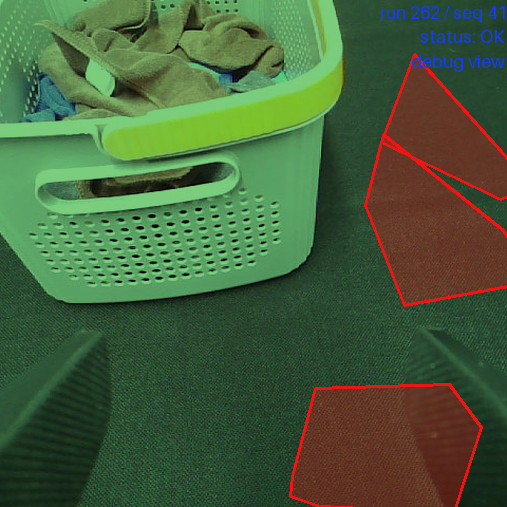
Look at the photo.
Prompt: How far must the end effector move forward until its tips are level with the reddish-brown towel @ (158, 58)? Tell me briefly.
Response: 36.1 cm or so.

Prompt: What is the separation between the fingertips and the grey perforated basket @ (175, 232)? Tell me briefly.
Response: My estimate: 25.0 cm.

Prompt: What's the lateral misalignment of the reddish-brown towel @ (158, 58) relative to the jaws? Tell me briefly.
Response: It's 7.7 cm left.

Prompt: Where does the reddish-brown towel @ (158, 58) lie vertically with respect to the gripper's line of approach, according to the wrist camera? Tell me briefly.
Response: I'd say 5.1 cm up.

